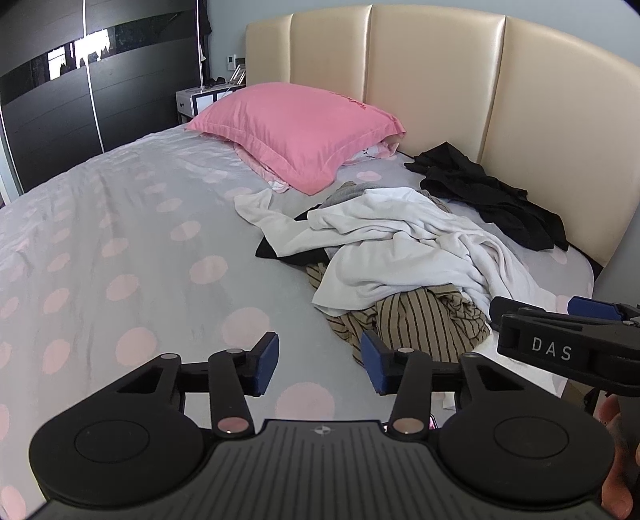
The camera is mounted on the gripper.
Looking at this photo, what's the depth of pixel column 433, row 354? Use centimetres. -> 33.1 centimetres, roughly.
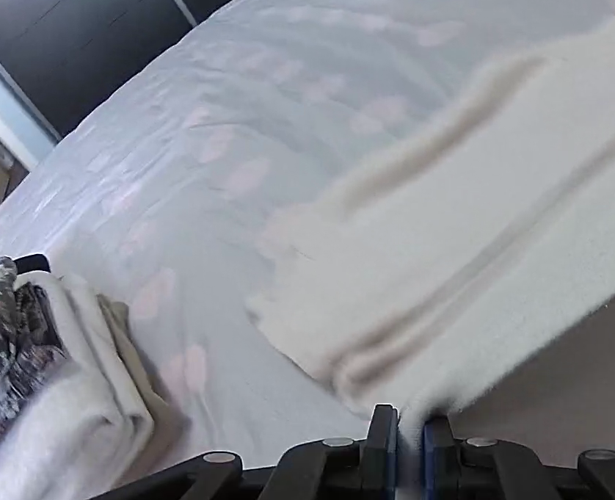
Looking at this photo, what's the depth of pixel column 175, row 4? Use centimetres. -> 228.8 centimetres, roughly.
